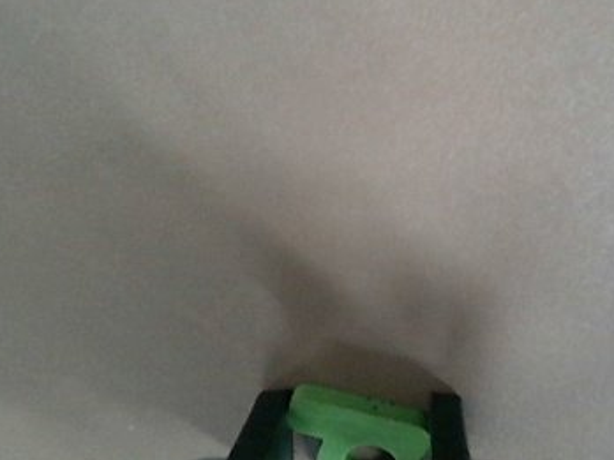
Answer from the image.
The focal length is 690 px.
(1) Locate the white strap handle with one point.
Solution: white strap handle not visible
(2) Say how far the surface at (x=387, y=34) is from the surface at (x=66, y=66). Report lengths in meters. Round it.
Solution: approx. 0.07 m
(3) Locate the green letter with one point.
Solution: (x=355, y=445)
